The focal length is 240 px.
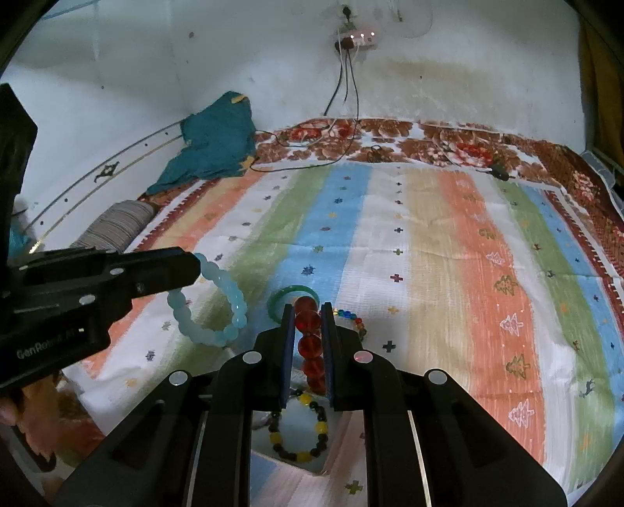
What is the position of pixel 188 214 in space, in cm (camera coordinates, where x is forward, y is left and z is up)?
(63.6, 36.3, 12.1)

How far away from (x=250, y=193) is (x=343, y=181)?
262 millimetres

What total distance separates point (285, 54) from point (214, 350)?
111.1cm

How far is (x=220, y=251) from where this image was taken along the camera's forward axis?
0.464m

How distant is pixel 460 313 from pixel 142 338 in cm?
49.0

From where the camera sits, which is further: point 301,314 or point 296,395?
point 296,395

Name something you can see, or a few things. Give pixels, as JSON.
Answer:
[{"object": "pale blue bracelet", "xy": [218, 308]}, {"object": "box", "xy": [312, 464]}]

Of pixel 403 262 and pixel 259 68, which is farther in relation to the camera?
pixel 259 68

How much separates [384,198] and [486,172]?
0.404 meters

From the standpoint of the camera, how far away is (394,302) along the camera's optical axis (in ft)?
1.034

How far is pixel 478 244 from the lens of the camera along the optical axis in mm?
363

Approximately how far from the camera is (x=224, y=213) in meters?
0.586

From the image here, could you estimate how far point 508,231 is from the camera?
0.376 m

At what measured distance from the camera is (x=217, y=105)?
974 millimetres

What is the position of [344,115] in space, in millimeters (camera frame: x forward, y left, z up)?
(903, -144, 601)

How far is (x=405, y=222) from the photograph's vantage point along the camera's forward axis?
447 mm

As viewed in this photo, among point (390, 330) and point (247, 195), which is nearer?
point (390, 330)

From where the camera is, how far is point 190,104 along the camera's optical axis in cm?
104.6
